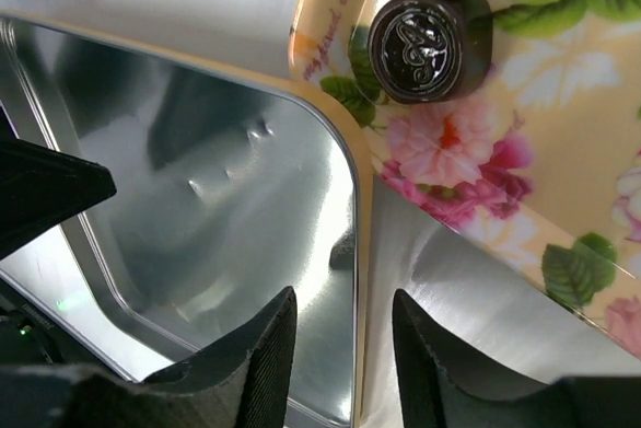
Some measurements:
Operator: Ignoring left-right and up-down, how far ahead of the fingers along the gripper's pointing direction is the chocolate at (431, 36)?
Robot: 1.3 centimetres
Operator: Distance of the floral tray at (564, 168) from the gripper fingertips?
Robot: 8.0 centimetres
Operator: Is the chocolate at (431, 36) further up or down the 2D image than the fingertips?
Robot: up
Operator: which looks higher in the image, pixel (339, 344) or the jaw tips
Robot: the jaw tips
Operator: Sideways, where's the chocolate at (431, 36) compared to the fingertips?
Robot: 2.0 centimetres to the right
